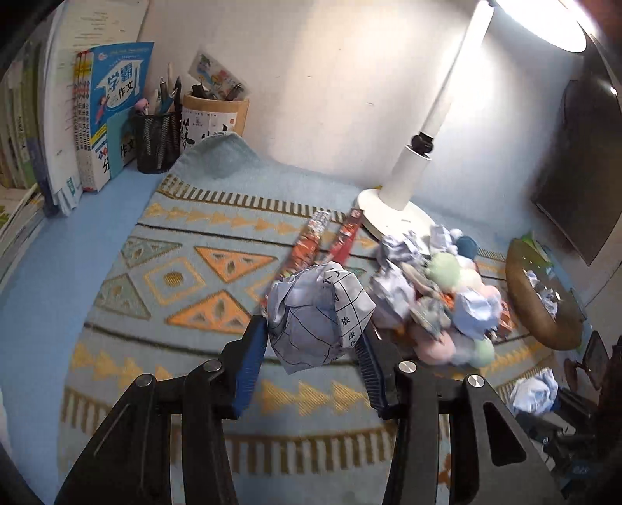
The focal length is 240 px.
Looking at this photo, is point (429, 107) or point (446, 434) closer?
point (446, 434)

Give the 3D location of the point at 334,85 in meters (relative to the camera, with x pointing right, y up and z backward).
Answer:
(0.039, 0.266, -0.293)

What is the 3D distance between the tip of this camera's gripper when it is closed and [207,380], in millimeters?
72

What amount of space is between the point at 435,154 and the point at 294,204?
294mm

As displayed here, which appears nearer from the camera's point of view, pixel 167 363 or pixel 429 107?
pixel 167 363

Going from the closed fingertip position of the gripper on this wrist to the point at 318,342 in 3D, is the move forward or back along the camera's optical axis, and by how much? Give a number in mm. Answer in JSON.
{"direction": "back", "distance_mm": 29}

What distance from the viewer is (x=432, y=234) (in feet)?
0.992

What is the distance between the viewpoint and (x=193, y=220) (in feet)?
0.809

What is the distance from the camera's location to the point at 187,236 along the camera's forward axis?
22.8 centimetres

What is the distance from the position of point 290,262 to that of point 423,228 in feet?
0.795

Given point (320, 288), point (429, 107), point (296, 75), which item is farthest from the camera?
point (429, 107)

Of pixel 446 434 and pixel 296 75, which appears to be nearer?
pixel 446 434

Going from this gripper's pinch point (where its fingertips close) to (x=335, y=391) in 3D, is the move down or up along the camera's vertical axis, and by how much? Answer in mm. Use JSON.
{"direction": "down", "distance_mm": 66}

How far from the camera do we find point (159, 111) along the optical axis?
0.233m

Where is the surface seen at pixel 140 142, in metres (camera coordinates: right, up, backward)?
(-0.250, 0.175, -0.259)

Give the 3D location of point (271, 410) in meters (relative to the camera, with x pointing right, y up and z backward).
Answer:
(-0.025, -0.104, -0.141)

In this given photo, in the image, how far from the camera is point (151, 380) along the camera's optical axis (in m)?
0.063

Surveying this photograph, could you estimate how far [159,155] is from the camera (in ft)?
0.932

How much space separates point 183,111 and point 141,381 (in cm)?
31.9

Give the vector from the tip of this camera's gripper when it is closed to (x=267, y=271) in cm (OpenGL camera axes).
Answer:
(-3.9, 2.3, -9.6)

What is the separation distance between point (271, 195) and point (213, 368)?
0.911 feet

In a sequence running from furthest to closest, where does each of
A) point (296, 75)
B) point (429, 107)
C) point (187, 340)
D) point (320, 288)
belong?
point (429, 107) → point (296, 75) → point (187, 340) → point (320, 288)

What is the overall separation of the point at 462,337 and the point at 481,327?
23mm

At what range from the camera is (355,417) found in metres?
0.150

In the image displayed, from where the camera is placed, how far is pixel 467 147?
358 mm

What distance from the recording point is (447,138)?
349 millimetres

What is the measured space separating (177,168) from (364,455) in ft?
1.171
